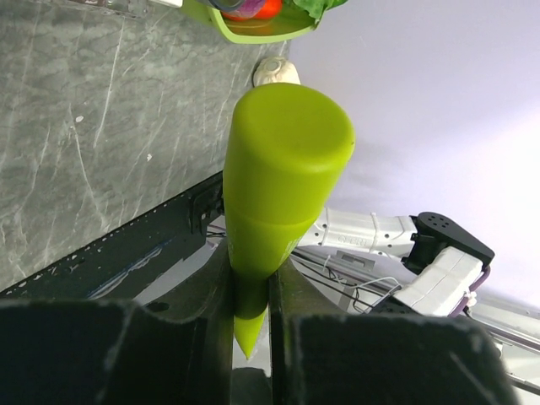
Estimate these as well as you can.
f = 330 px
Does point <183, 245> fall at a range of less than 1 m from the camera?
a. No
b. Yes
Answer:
b
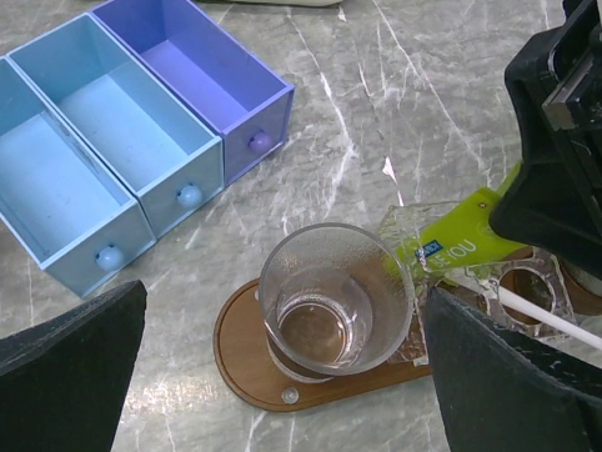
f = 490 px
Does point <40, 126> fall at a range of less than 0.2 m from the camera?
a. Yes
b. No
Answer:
b
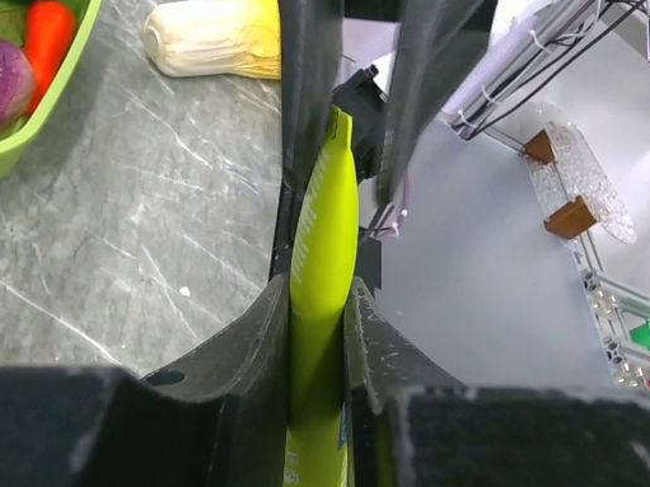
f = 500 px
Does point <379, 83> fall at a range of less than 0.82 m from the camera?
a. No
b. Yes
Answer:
b
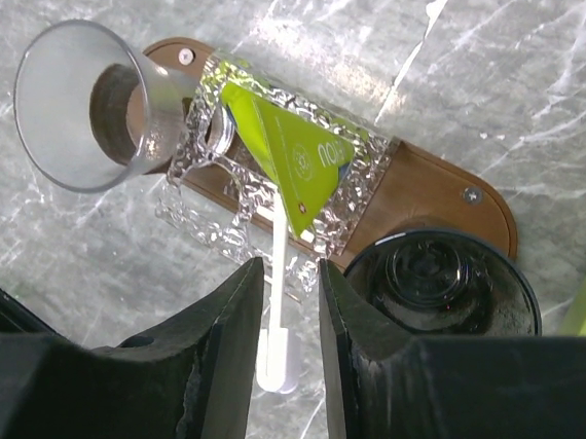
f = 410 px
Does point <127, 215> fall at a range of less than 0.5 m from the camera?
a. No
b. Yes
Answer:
b
